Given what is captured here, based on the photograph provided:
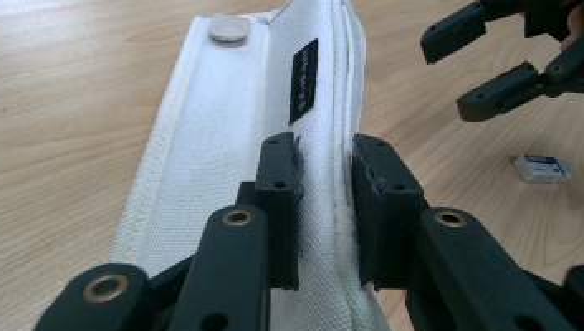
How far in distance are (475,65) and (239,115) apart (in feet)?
0.889

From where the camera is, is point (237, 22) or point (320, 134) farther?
point (237, 22)

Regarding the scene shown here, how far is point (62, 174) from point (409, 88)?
25.3 cm

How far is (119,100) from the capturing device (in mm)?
212

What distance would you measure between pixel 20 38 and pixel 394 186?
24.5 cm

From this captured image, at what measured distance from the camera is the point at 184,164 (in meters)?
0.186

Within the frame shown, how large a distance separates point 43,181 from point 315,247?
0.479 feet

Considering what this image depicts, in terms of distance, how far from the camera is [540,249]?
0.763ft

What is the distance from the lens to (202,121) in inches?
8.00

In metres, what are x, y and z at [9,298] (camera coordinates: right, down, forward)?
(-0.111, 0.052, 0.142)

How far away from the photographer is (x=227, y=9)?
11.63 inches

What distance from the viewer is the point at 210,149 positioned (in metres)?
0.192

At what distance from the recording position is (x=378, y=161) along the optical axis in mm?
94

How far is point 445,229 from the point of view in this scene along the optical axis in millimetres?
71

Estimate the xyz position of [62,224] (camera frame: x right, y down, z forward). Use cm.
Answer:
(-10.4, 2.6, 16.3)

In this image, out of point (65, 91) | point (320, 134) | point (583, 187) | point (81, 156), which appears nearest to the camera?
point (320, 134)

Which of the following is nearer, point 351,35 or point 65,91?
point 351,35
